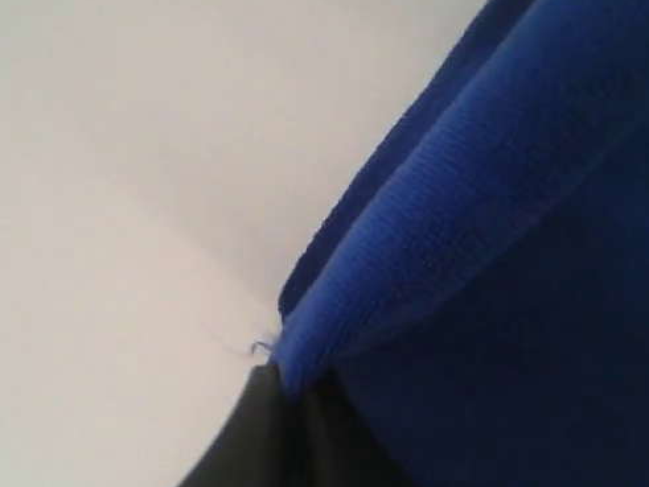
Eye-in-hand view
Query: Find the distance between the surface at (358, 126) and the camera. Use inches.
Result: about 8.7 in
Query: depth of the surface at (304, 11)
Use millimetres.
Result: about 242 mm
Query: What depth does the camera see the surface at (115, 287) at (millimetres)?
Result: about 249 mm
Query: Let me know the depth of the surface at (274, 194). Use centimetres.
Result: about 22.8 cm
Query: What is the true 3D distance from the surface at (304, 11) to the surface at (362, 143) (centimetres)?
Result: about 6.1 cm
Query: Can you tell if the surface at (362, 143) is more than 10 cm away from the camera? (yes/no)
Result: yes
